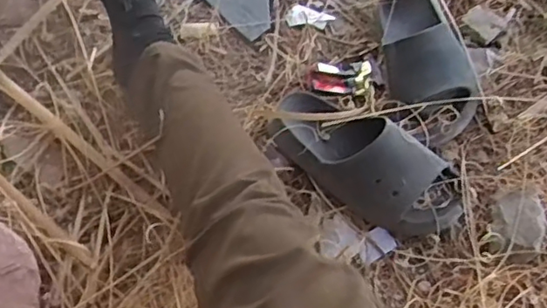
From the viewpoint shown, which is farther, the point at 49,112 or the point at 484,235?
the point at 49,112

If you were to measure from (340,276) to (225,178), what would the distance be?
181mm

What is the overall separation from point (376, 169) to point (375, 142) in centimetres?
3.4

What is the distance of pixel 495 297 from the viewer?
29.53 inches

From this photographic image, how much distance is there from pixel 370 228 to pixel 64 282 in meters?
0.399

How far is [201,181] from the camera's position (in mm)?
686

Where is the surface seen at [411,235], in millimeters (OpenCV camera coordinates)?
(183, 108, 807)

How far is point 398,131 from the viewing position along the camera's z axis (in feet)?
2.549

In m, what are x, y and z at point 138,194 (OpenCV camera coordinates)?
(-0.184, 0.055, 0.839)

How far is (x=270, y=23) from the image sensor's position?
0.976 metres

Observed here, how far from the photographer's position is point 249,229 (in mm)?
594

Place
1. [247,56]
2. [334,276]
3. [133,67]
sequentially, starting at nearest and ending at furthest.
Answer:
[334,276] < [133,67] < [247,56]

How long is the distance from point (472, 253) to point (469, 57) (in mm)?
284

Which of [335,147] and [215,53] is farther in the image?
[215,53]

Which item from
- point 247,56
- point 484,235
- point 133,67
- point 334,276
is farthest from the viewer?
point 247,56

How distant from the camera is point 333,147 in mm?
827

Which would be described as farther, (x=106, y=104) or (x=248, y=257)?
(x=106, y=104)

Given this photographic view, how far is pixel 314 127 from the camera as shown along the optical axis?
2.789 ft

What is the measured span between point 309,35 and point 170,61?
246 mm

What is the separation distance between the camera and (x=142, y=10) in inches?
33.50

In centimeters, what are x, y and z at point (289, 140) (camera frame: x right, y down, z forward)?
(2.2, -1.7, 83.9)

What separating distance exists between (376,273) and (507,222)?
18.4 centimetres

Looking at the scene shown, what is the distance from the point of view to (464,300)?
2.481 ft
